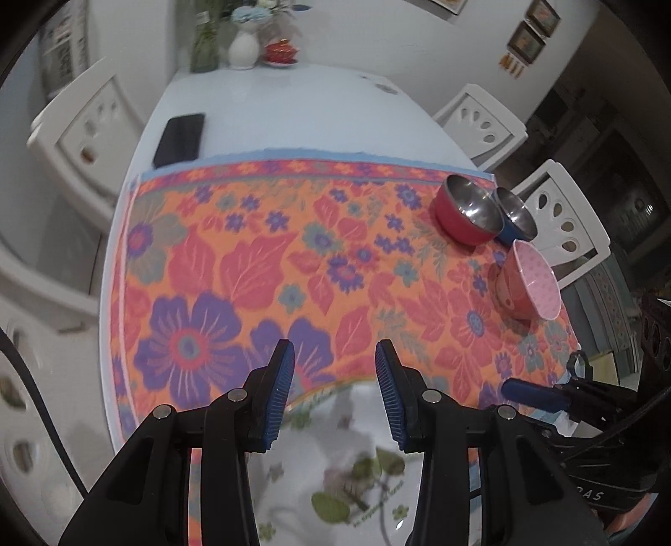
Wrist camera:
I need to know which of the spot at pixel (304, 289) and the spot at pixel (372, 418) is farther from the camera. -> spot at pixel (304, 289)
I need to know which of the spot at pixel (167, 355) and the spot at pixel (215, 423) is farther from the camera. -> spot at pixel (167, 355)
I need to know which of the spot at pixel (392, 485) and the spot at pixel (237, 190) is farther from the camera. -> spot at pixel (237, 190)
